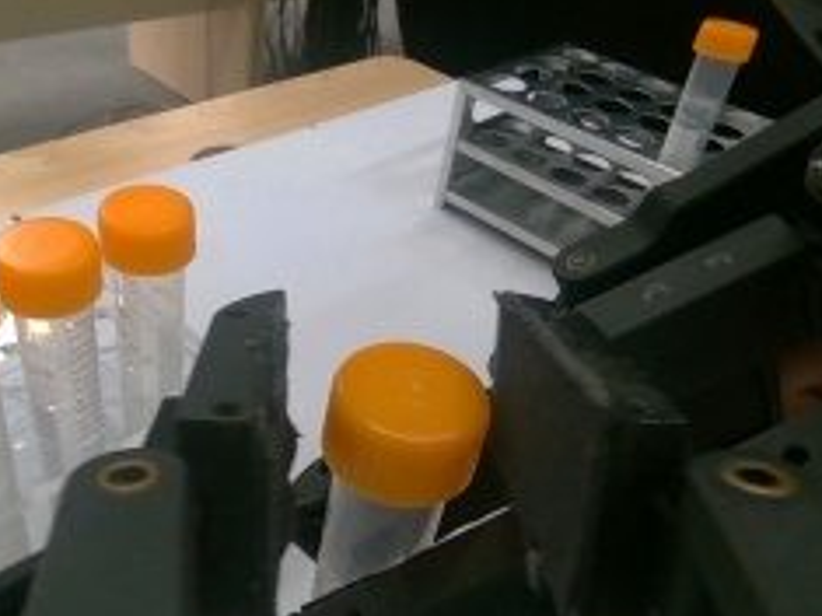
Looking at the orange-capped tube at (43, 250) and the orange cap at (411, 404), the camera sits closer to the orange cap.
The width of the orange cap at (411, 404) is 2 cm.
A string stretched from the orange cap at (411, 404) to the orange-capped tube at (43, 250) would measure 9 cm.
